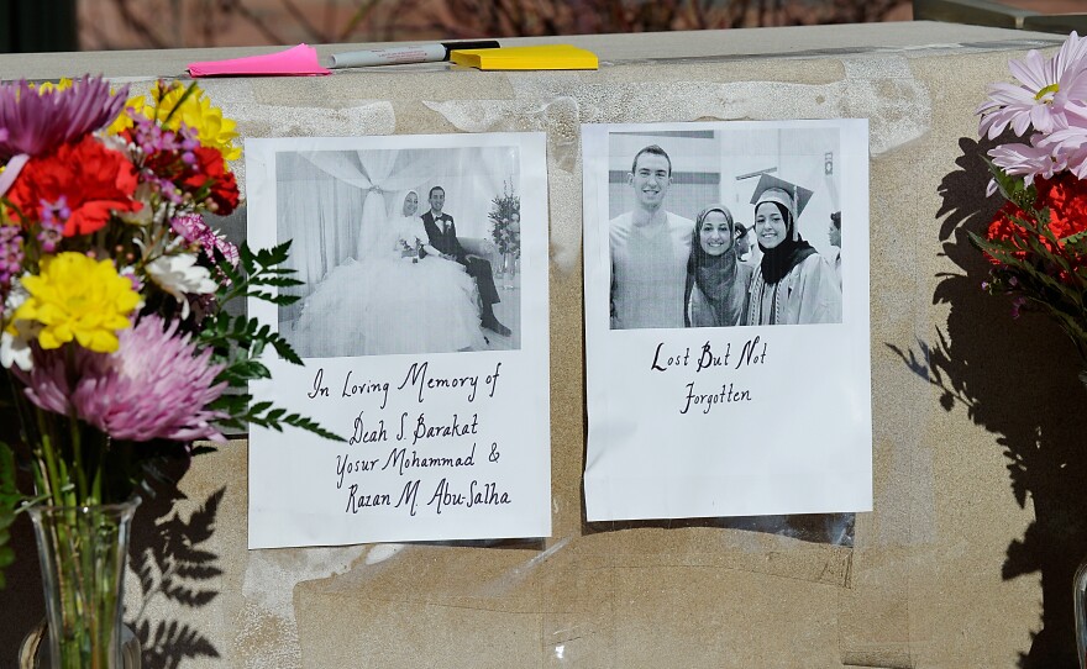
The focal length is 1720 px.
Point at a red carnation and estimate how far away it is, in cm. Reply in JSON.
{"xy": [78, 185], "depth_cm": 102.0}
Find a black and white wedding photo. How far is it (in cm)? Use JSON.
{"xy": [400, 249], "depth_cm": 124.8}
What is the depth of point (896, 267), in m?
1.287
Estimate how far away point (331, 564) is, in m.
1.265
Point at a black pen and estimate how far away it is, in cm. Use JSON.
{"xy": [405, 54], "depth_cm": 130.6}
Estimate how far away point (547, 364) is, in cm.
126.7
